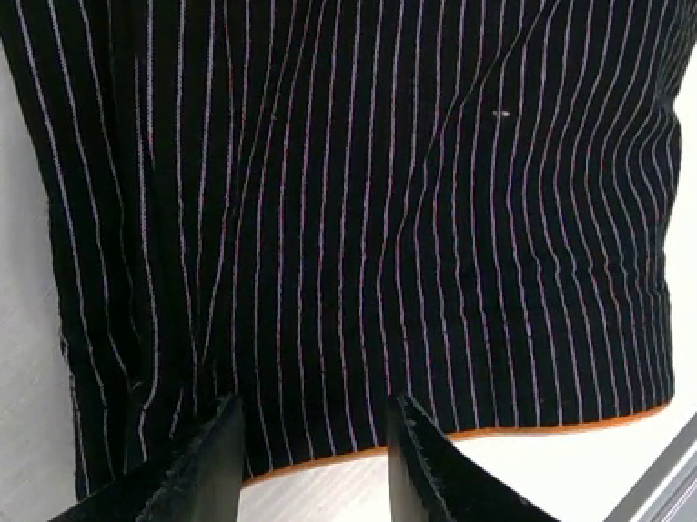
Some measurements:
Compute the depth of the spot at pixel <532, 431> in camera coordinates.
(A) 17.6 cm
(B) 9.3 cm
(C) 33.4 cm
(A)
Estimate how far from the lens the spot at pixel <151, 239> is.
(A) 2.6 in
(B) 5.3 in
(B)
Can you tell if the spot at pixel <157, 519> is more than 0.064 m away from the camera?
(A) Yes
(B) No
(A)
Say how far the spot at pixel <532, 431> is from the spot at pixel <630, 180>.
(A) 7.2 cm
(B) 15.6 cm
(A)
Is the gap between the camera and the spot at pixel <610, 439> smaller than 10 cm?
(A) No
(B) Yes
(A)
